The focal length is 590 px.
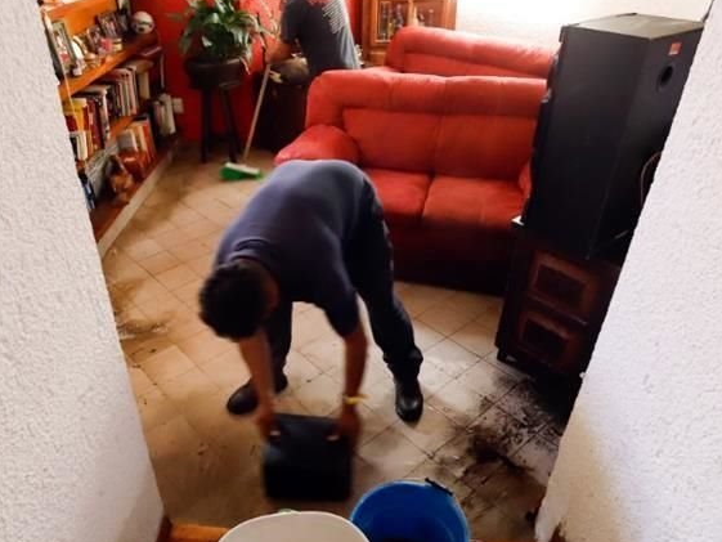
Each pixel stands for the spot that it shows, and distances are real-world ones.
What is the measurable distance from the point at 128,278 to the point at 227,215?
2.54ft

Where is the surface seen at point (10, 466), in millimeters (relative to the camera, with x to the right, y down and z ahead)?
(-498, 278, 811)

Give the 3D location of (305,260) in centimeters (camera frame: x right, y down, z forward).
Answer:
(-14, -2, 152)

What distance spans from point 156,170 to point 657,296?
11.4ft

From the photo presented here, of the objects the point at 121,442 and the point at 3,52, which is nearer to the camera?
the point at 3,52

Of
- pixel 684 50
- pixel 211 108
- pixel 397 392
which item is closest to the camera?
pixel 684 50

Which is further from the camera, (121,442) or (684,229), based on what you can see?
(121,442)

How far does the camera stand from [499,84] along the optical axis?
3057 millimetres

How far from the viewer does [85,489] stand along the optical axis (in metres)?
1.08

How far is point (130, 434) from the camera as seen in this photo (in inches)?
53.0

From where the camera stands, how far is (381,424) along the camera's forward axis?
2.14 metres

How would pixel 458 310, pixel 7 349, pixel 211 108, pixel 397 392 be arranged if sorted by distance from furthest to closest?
1. pixel 211 108
2. pixel 458 310
3. pixel 397 392
4. pixel 7 349

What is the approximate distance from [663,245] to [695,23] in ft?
3.37

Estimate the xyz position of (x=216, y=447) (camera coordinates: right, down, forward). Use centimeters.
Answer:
(-51, 63, 205)

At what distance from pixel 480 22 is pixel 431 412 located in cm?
386

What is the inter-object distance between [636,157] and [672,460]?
105 centimetres

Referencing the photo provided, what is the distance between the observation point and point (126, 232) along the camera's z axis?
11.0 ft

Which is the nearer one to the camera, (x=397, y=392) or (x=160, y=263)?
(x=397, y=392)

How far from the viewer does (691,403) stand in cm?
96

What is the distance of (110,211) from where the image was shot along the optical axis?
3.31 meters

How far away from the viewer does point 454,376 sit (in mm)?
2382

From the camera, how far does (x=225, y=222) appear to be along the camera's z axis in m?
3.46

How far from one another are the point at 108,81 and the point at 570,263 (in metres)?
2.85
